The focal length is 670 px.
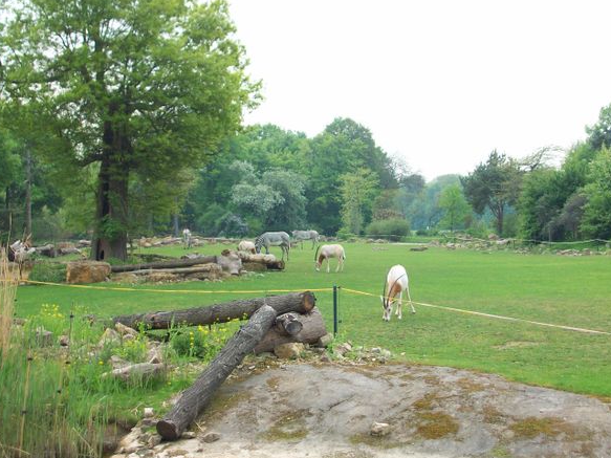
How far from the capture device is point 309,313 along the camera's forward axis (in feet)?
30.3

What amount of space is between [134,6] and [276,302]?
1633 centimetres

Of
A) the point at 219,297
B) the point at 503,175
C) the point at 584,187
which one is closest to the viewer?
the point at 219,297

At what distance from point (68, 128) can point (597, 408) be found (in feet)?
66.0

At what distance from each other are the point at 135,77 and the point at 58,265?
6.76 metres

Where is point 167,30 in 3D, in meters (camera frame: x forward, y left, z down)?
(22.68, 4.71, -6.75)

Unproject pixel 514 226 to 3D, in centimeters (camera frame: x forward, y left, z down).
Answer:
(5694, -1797, -18)

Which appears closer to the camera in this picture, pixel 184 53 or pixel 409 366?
pixel 409 366

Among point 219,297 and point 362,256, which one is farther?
point 362,256

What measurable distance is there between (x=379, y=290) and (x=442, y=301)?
2827 millimetres

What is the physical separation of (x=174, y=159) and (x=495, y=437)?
1952cm

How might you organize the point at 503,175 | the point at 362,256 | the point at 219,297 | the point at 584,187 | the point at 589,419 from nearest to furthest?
the point at 589,419
the point at 219,297
the point at 362,256
the point at 584,187
the point at 503,175

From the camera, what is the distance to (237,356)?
25.3 feet

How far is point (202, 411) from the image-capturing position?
23.6 ft

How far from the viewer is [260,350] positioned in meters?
8.85

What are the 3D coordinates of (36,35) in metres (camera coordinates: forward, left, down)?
(20.92, 8.43, -6.07)

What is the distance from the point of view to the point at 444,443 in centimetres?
614

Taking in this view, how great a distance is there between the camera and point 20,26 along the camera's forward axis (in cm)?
2143

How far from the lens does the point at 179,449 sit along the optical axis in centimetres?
640

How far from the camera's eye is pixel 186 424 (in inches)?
265

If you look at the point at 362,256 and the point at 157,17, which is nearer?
the point at 157,17

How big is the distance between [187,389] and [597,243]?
37494 millimetres

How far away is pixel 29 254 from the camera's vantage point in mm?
29200
